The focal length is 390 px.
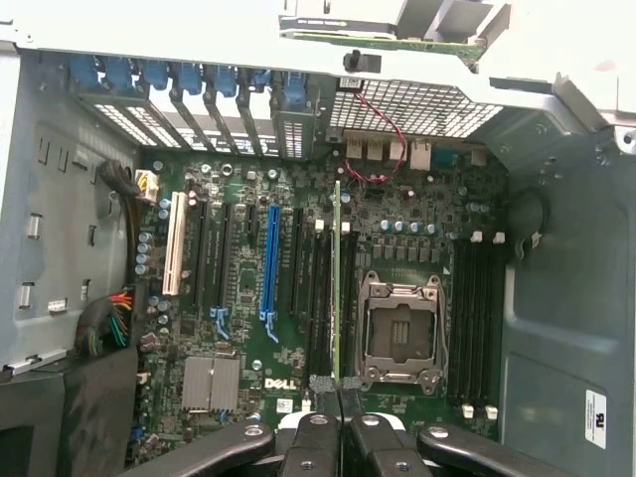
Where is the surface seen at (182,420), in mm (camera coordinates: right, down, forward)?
(-114, 150, 329)

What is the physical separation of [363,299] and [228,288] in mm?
117

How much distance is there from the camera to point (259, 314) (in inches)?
12.96

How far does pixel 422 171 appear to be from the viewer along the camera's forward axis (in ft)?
1.073

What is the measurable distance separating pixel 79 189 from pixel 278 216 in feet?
0.488

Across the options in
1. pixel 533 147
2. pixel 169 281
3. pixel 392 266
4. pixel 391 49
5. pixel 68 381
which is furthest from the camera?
pixel 392 266

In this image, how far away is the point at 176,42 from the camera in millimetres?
196

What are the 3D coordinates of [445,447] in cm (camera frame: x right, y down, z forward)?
(3.1, 5.0, 9.5)

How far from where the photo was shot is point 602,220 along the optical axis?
0.798ft

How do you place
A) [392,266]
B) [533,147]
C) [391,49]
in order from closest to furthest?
[533,147]
[391,49]
[392,266]

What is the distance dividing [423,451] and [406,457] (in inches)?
0.56

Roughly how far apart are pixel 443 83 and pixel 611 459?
0.231 meters

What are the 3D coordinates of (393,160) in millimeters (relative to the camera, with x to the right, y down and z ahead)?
(63, -69, 327)

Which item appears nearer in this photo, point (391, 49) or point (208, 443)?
point (208, 443)

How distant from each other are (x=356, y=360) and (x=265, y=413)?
0.294 feet

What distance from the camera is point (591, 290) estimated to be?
248mm

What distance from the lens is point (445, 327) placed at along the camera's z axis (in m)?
0.344

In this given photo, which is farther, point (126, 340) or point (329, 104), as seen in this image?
point (126, 340)

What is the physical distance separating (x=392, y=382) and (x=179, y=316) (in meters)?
0.192

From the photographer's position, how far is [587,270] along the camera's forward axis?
25.4 centimetres

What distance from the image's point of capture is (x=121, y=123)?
281 millimetres

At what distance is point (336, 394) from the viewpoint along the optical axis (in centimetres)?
13.8
